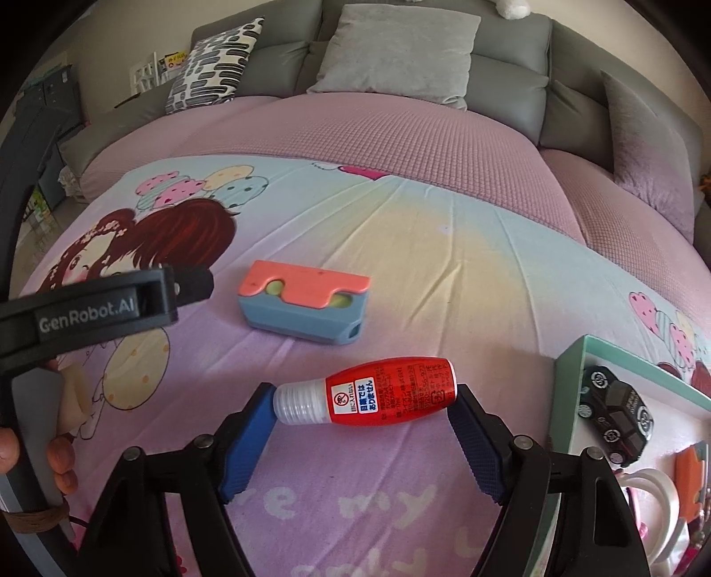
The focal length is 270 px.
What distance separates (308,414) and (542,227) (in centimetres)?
26.6

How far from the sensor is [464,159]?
303 mm

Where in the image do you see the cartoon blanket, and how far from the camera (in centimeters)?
(445,275), 16.9 centimeters

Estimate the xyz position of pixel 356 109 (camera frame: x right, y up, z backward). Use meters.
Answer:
(-0.007, 0.376, -0.402)

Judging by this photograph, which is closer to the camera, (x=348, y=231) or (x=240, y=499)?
(x=240, y=499)

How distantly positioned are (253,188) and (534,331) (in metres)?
0.26

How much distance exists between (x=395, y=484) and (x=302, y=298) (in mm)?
101

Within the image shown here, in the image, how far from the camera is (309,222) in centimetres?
19.6

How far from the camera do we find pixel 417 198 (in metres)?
0.22

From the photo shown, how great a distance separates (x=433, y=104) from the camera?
469 millimetres

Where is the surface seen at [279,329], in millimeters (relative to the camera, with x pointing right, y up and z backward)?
(-42, -8, -138)

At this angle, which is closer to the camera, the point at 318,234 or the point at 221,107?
the point at 318,234

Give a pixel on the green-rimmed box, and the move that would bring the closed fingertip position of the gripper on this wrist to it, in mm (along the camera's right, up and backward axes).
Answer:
(573, 369), offset (109, 8, 22)

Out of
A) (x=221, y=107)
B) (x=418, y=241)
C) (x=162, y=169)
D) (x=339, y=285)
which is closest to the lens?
(x=339, y=285)

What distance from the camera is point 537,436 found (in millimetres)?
112

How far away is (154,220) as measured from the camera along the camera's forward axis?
0.20 metres

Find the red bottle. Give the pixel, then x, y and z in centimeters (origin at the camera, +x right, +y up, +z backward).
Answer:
(387, 393), at (1.0, -3.1, -10.2)

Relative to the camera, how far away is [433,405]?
102 millimetres

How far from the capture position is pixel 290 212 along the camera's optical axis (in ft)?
0.67

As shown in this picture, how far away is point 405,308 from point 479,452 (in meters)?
0.09
